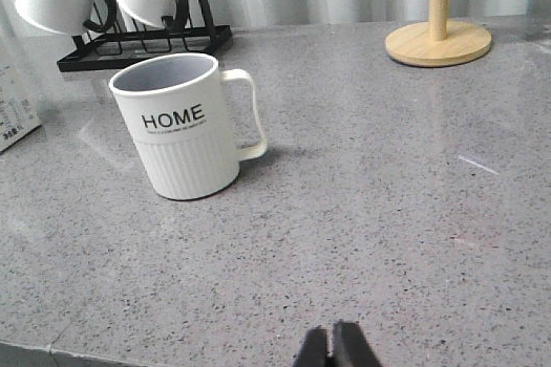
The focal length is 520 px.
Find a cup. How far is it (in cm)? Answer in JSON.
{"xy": [170, 100], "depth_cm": 37.3}
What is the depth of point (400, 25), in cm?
74.7
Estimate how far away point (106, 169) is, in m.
0.493
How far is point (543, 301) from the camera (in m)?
0.296
